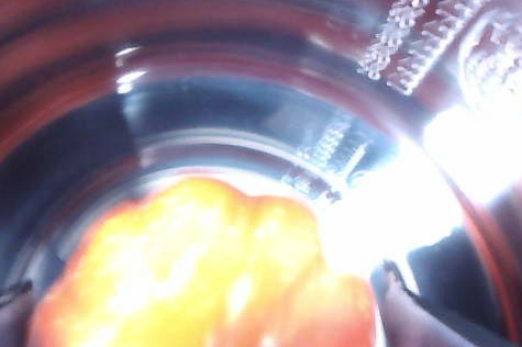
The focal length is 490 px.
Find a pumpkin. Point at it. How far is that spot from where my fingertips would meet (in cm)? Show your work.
Where the fingertips would meet: pixel (210, 292), depth ≈ 13.4 cm
Pumpkin: pixel (208, 320), depth ≈ 10.6 cm
Forward = object depth - fingertip depth = 10.6 - 13.4 = -2.8 cm
Right of the fingertips ≈ 0.0 cm
Down from the fingertips ≈ 0.0 cm
Straight-line distance = sqrt(forward^2 + right^2 + down^2) = sqrt((-2.8)^2 + 0.0^2 + 0.0^2) = 2.8 cm
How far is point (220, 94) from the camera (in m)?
0.172
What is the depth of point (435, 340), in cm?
10.5
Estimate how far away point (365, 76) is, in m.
0.150
